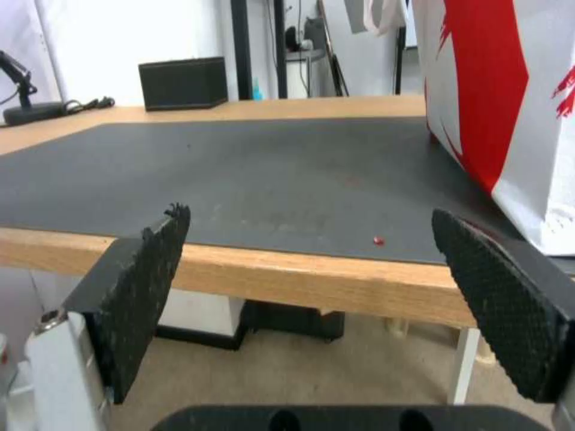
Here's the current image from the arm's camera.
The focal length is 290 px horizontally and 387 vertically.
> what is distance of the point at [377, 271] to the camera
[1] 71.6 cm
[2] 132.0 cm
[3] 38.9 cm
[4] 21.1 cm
4
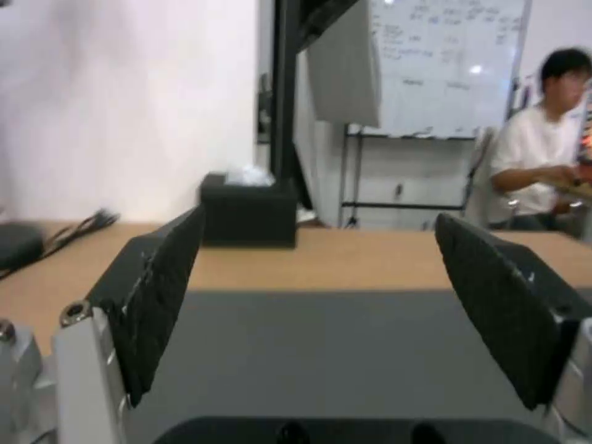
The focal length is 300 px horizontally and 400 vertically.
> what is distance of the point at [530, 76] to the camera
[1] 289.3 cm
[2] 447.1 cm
1
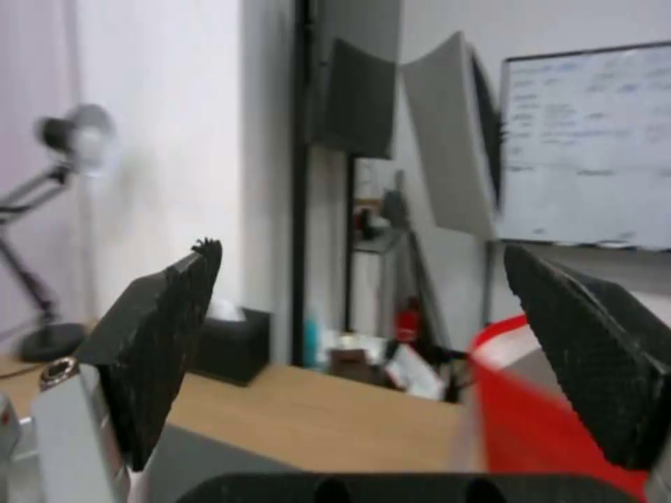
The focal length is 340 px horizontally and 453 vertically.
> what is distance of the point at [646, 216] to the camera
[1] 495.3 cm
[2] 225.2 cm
2
